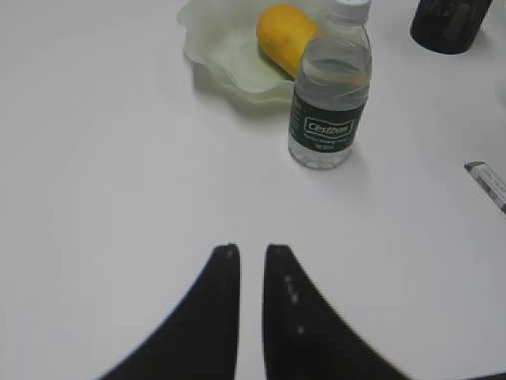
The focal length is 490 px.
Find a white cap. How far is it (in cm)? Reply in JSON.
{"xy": [350, 0], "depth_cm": 35.3}
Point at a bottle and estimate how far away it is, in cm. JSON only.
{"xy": [334, 72], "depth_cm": 38.8}
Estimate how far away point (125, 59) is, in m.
0.56
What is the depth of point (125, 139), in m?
0.48
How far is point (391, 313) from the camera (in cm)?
37.1
